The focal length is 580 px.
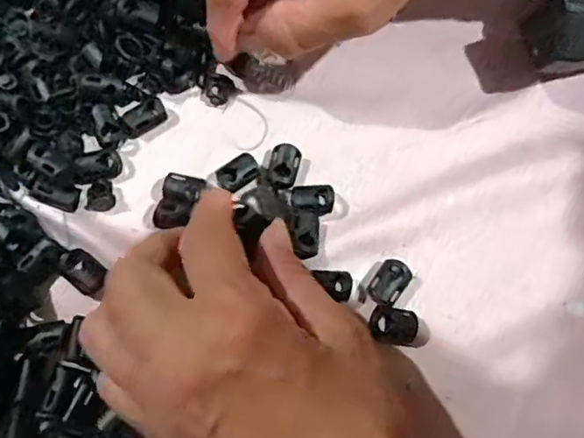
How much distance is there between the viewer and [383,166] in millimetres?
282

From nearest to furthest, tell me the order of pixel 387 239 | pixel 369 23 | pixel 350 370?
1. pixel 350 370
2. pixel 369 23
3. pixel 387 239

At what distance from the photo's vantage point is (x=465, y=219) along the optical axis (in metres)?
0.27

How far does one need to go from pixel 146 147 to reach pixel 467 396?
0.19m

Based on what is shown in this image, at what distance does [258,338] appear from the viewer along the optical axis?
0.603 ft

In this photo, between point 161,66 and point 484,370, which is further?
point 161,66

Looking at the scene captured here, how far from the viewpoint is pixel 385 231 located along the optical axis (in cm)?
27.0

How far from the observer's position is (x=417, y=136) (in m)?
0.29

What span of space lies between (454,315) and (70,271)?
0.17 m

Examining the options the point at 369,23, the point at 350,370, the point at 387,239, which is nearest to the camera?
the point at 350,370

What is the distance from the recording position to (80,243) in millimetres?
259

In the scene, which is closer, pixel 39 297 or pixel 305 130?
pixel 39 297

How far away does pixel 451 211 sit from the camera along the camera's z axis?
0.27 m

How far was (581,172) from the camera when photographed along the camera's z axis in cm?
27.8

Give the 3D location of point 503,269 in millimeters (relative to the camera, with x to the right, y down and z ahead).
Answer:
(97, 23, 266)

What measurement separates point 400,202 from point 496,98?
0.08m

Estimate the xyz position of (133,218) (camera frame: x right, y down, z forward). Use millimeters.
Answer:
(-74, 0, 267)

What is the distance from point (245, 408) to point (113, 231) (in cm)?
11.7

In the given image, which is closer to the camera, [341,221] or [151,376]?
[151,376]

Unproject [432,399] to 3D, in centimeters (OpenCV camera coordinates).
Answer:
(6.0, 7.8, 25.0)

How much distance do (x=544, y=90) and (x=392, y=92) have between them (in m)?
0.07

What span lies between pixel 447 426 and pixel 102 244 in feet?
0.56

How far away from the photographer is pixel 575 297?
0.27 m
